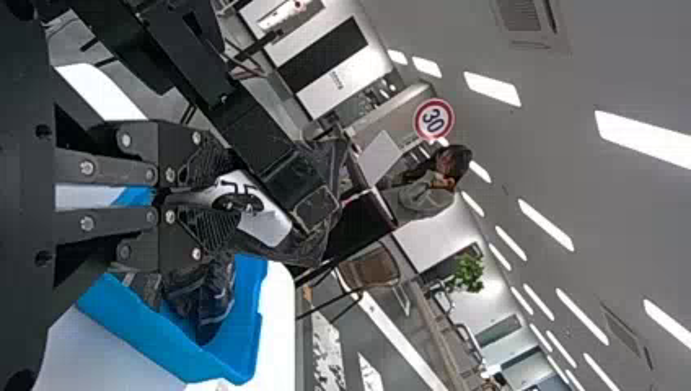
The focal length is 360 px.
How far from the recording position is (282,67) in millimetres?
6931

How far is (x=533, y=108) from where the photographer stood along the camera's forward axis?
358.0cm

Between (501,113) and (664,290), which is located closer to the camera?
(664,290)

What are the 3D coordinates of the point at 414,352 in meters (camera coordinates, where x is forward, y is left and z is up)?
(4.855, -0.886, -2.188)

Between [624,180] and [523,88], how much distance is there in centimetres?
124.5

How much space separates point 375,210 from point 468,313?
6.45 m

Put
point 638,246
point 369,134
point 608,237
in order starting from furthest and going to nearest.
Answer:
point 369,134 > point 608,237 > point 638,246

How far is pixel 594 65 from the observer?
2.50 m

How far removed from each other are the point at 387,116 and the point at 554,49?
3464 millimetres

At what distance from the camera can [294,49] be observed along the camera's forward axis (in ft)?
22.46

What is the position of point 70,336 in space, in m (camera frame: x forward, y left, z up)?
(0.327, 0.260, -0.133)

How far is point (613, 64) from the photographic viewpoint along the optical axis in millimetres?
2338

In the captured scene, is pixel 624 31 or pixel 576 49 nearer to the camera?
pixel 624 31

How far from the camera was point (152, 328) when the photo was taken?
0.35m

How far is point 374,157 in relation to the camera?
1.90m

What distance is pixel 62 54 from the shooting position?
1.83 m

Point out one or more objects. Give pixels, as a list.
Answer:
- white label (269,222)

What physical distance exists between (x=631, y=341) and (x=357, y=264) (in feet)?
13.49
